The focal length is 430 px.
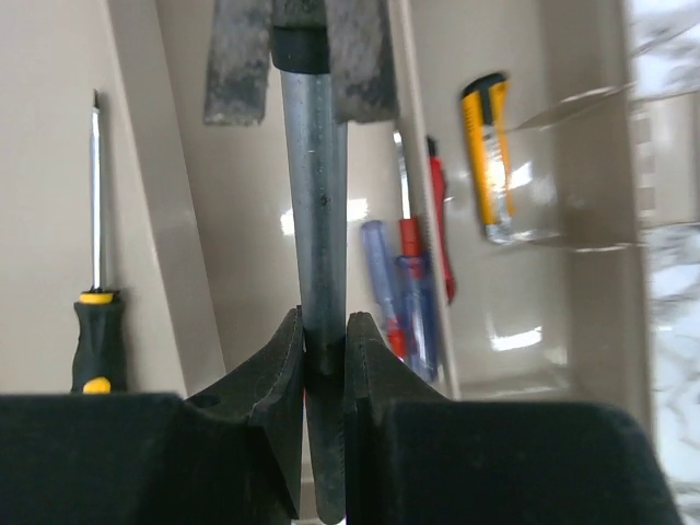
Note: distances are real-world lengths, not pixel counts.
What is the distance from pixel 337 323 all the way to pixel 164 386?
154 millimetres

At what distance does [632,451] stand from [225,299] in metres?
0.249

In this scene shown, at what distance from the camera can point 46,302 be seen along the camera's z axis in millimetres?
229

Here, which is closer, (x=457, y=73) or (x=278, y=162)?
(x=278, y=162)

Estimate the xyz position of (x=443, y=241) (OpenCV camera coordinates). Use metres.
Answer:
(0.080, -0.023, 0.377)

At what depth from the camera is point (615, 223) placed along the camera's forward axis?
0.299 meters

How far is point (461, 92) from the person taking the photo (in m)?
0.371

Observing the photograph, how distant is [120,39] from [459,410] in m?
0.207

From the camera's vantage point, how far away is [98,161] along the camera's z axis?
0.708ft

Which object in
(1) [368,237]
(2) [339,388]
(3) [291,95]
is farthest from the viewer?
(1) [368,237]

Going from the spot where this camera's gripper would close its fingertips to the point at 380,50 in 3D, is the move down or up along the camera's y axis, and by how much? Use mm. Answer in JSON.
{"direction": "up", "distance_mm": 51}

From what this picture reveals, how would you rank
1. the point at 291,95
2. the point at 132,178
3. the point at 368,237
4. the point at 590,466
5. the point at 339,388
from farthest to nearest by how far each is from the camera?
1. the point at 368,237
2. the point at 132,178
3. the point at 339,388
4. the point at 291,95
5. the point at 590,466

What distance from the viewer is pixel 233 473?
0.053 m

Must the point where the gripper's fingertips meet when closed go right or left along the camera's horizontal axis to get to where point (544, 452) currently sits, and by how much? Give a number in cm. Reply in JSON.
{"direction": "right", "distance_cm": 2.0}

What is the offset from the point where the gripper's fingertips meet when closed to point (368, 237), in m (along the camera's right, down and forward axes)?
(0.016, -0.037, 0.114)

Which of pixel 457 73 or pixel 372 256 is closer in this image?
pixel 372 256

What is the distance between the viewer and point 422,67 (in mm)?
371

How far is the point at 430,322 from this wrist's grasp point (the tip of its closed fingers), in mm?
128

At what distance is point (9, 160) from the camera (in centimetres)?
22.0

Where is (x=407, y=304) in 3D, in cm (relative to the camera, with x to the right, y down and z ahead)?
(3.4, 2.3, 26.6)

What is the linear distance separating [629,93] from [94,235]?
0.321 meters

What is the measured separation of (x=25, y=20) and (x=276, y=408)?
0.251m

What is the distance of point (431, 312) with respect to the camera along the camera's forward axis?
264 mm

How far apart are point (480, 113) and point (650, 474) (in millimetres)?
371

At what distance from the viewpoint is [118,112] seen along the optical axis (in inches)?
8.42

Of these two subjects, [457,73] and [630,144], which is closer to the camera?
[630,144]

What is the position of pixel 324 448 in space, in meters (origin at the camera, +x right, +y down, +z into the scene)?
(-0.009, 0.056, 0.132)
